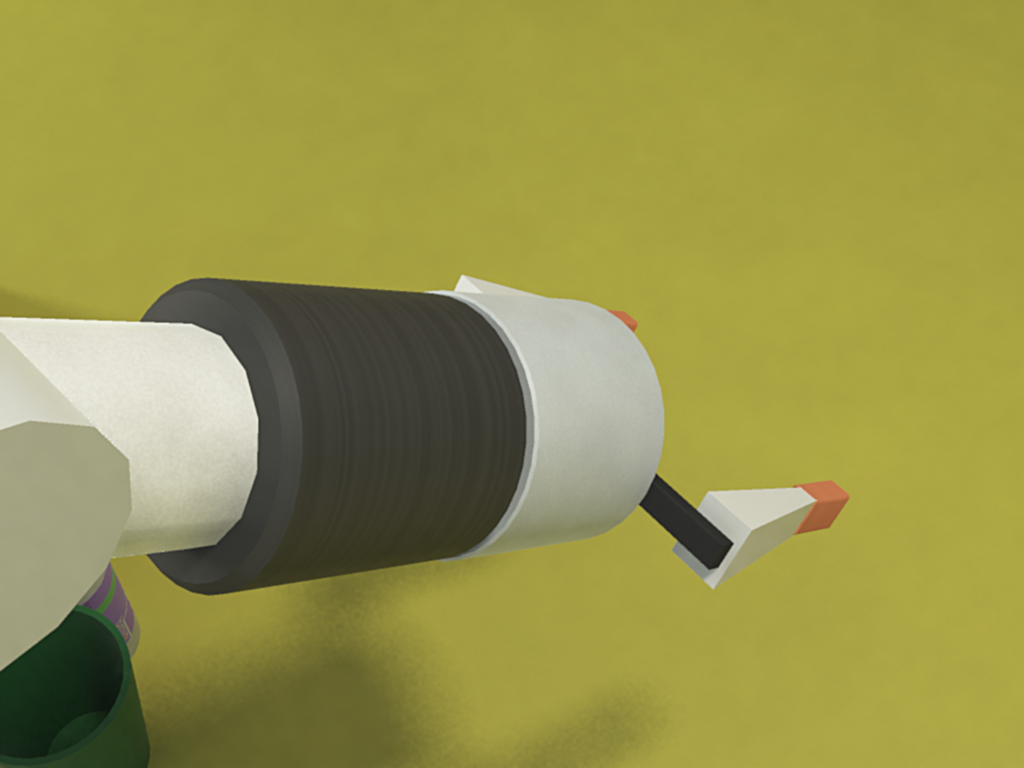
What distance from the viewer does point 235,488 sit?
266mm

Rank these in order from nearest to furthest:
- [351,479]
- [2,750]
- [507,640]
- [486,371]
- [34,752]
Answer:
[351,479], [486,371], [2,750], [34,752], [507,640]

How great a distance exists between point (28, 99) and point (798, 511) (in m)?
0.69

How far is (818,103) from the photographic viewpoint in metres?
0.90

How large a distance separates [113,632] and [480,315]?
0.987 ft

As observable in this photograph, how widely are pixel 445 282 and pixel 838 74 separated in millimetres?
346

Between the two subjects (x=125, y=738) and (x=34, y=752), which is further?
(x=34, y=752)

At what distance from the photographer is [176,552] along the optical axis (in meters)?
0.29

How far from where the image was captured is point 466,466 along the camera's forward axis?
0.990ft

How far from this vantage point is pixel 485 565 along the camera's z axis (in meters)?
0.68

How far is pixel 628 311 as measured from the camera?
781mm

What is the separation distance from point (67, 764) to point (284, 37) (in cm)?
57.7

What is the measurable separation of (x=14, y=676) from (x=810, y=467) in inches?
16.88

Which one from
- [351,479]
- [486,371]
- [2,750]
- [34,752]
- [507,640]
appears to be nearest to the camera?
[351,479]

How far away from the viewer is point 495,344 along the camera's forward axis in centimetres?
31.9

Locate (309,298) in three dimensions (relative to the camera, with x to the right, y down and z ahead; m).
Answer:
(-0.046, -0.019, 0.288)

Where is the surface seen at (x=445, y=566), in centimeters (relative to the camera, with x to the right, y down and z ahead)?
(-3.5, 9.7, 67.4)

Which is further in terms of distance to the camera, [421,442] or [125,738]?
[125,738]

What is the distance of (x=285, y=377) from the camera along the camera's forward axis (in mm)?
264

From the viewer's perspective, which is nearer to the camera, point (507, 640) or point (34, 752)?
point (34, 752)

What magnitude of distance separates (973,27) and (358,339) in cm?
81.4

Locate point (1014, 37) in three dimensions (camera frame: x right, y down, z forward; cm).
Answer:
(37.7, -26.0, 94.8)

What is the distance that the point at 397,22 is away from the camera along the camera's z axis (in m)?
0.94
